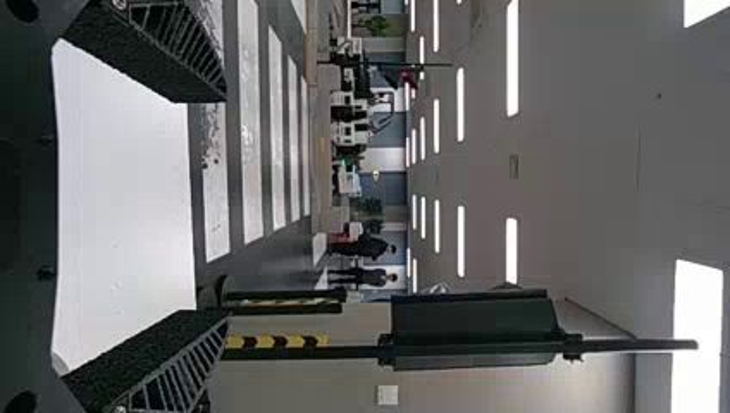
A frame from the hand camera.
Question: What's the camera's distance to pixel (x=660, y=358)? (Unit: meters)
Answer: 2.11 metres

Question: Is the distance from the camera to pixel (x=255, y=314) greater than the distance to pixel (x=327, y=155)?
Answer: no

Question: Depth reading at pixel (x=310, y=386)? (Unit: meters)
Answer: 2.34 metres

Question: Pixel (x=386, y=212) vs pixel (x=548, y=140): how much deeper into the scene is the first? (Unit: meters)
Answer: 9.60 metres

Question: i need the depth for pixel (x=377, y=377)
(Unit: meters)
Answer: 2.35 metres

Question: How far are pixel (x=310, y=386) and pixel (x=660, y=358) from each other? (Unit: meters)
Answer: 2.06 metres

